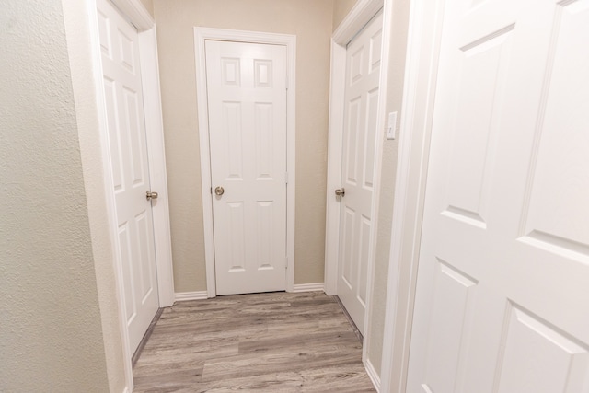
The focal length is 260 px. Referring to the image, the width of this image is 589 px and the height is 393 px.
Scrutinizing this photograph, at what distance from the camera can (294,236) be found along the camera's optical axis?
2.23 metres

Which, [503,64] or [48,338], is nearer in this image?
[503,64]

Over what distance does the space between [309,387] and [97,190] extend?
1391 millimetres

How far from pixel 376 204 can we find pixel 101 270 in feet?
4.17

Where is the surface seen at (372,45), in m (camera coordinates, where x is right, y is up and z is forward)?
(0.45, 0.88, 1.54)

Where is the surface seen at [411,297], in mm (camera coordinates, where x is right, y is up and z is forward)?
(508, -439, 1142)

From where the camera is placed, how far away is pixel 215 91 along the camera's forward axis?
1.94 meters

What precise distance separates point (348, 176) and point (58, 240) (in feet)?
5.38

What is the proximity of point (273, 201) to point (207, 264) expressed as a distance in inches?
29.3

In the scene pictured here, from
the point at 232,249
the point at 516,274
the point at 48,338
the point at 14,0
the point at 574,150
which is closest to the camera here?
the point at 574,150

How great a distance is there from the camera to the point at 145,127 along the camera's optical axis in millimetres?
1828

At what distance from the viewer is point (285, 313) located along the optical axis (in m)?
2.02

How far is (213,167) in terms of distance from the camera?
6.66 ft

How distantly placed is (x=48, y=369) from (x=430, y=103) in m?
1.89

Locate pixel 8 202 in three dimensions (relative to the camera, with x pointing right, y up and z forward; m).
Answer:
(-1.08, -0.02, 1.00)

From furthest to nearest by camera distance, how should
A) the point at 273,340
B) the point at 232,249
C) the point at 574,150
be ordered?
the point at 232,249, the point at 273,340, the point at 574,150

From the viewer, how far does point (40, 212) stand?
3.32 feet

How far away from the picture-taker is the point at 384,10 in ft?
3.96

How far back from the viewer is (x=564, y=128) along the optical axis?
24.1 inches

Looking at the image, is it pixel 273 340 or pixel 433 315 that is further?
pixel 273 340

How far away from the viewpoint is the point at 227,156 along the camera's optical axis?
204 cm

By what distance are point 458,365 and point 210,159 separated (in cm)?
186

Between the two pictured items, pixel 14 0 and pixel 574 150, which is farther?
pixel 14 0
